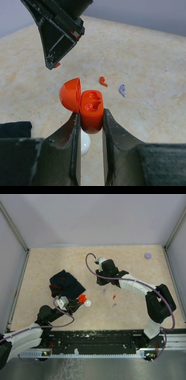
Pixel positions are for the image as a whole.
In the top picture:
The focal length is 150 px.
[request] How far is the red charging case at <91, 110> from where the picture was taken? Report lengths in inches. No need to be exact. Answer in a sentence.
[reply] The camera's distance to the red charging case at <91, 110> comes out to 5 inches.
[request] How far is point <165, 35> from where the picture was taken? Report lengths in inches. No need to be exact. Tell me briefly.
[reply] The camera's distance to point <165, 35> comes out to 24 inches.
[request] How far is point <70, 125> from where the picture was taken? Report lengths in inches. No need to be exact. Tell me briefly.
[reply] The camera's distance to point <70, 125> comes out to 4 inches.
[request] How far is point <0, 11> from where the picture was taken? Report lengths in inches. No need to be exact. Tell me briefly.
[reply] The camera's distance to point <0, 11> comes out to 22 inches.
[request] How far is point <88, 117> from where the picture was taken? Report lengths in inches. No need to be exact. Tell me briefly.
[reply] The camera's distance to point <88, 117> comes out to 5 inches.
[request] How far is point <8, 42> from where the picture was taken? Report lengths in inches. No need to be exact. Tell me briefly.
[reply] The camera's distance to point <8, 42> comes out to 23 inches.
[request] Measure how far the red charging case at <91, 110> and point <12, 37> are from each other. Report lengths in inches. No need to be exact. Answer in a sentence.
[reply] A string stretched from the red charging case at <91, 110> to point <12, 37> would measure 25 inches.
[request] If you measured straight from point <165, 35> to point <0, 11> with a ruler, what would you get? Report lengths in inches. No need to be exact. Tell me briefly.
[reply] The distance separating point <165, 35> and point <0, 11> is roughly 26 inches.
